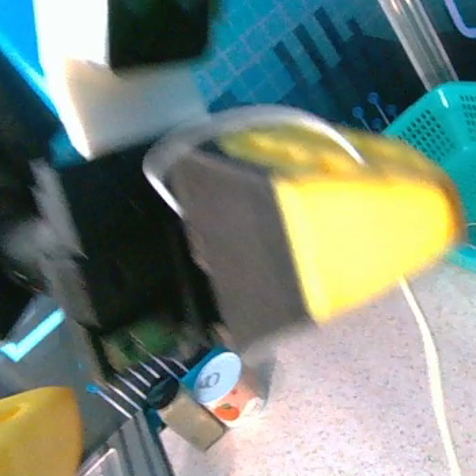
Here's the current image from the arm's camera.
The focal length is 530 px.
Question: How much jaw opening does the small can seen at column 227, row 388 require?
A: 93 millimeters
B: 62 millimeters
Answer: A: 93 millimeters

